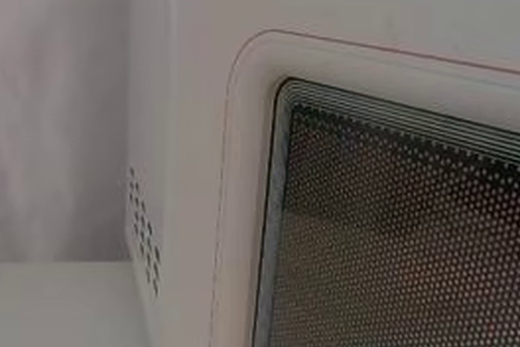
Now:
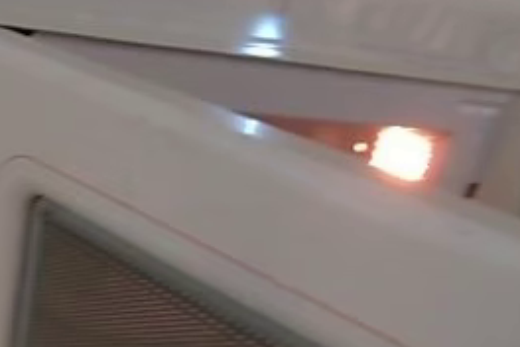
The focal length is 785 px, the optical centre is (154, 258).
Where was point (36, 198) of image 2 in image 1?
[282, 82]
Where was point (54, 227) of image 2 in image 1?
[303, 113]
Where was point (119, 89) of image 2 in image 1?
out of view
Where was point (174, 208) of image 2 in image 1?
[452, 32]
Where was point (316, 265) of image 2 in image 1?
out of view
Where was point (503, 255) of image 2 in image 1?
out of view
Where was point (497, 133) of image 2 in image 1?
out of view
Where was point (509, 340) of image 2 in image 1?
out of view
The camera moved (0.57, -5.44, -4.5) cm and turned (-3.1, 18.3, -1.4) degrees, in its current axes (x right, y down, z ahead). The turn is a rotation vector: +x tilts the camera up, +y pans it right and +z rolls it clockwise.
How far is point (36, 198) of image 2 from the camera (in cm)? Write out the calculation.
Match in image 1: (282, 82)
Lens distortion: small
With the camera's turn undone = (282, 82) rotated by (3.1, -18.3, 1.4) degrees = (34, 37)
Shift in y = 37 - 198 = -161 px
Pixels from centre = 37 - 258 = -221 px
Depth = (focal length * move down - pixels from centre * move ahead) / shift = (785 * (-5.44) - (-221) * (-4.5)) / (-161) = (-4270.4 - 994.5) / (-161) = -5264.9 / (-161) = 32.7 cm
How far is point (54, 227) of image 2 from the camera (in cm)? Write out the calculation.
Match in image 1: (303, 113)
Lens distortion: small
With the camera's turn undone = (303, 113) rotated by (3.1, -18.3, 1.4) degrees = (54, 71)
Shift in y = 71 - 227 = -156 px
Pixels from centre = 71 - 258 = -187 px
Depth = (focal length * move down - pixels from centre * move ahead) / shift = (785 * (-5.44) - (-187) * (-4.5)) / (-156) = (-4270.4 - 841.5) / (-156) = -5111.9 / (-156) = 32.8 cm
